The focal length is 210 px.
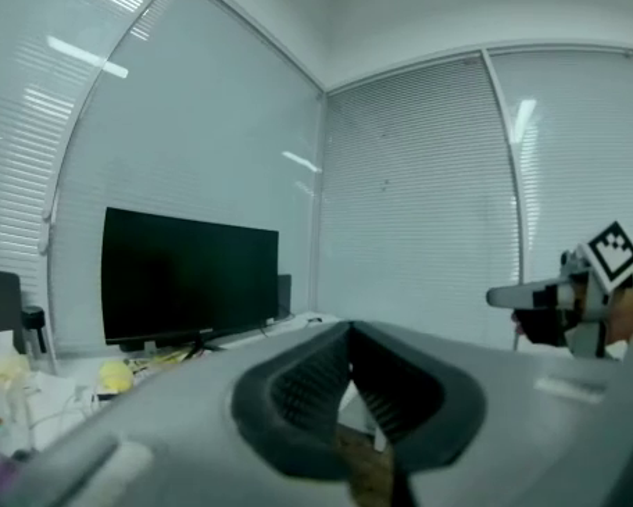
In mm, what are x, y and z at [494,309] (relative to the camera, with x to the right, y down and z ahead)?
(799, 284, 764)

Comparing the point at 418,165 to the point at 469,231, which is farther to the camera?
the point at 418,165

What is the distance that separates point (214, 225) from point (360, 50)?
62.43 inches

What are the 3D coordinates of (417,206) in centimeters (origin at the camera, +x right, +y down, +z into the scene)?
(51.2, -23.3, 97.1)

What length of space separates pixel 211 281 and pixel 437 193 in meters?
1.046

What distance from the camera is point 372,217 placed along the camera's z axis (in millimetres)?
1113

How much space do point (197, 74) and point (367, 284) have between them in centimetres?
129.2

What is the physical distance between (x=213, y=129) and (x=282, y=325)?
3.122ft

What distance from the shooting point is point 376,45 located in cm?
100.9

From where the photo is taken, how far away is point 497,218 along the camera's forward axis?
0.747 m

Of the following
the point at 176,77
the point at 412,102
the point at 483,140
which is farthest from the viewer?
the point at 412,102

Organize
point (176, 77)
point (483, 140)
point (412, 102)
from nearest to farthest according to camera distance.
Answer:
point (176, 77), point (483, 140), point (412, 102)

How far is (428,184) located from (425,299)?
58.4cm

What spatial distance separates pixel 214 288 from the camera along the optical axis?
66.8 centimetres

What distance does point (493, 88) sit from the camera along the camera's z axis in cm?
66.1

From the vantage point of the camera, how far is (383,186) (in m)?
1.071

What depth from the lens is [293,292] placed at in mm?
1217

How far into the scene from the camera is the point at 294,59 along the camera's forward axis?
3.271 feet

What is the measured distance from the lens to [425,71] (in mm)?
869

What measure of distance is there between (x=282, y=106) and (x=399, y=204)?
2.863ft

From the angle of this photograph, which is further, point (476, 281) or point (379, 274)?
point (379, 274)

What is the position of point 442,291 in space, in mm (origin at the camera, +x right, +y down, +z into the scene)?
(595, 196, 907)

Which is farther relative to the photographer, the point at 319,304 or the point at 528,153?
the point at 319,304
